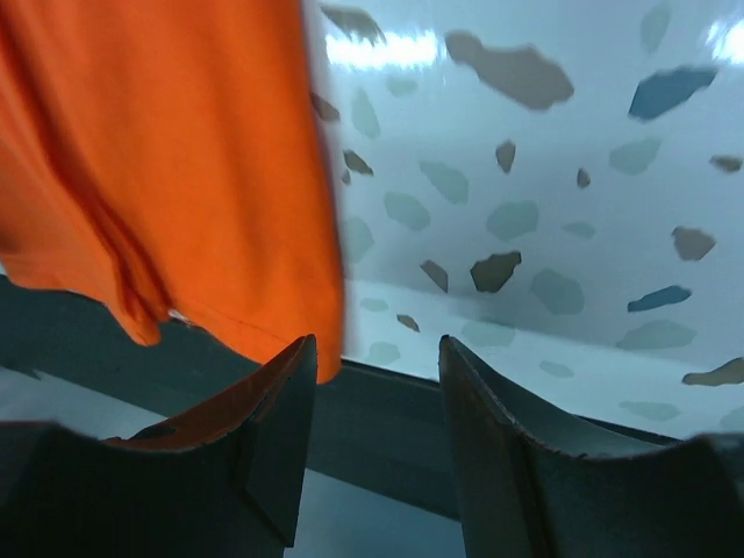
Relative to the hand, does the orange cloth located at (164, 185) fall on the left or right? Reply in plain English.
To bring the tool in line with the orange cloth located at (164, 185), nudge it left.

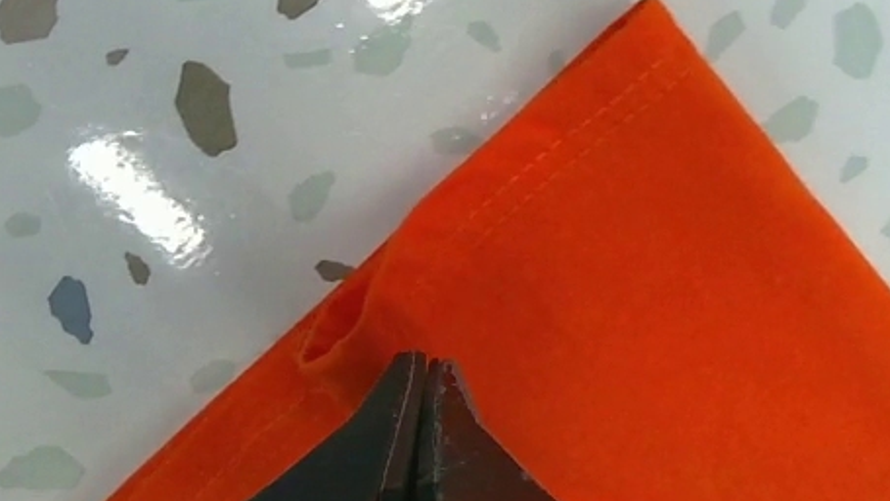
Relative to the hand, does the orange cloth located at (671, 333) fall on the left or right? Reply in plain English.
To bring the tool in line with the orange cloth located at (671, 333), nudge it right.

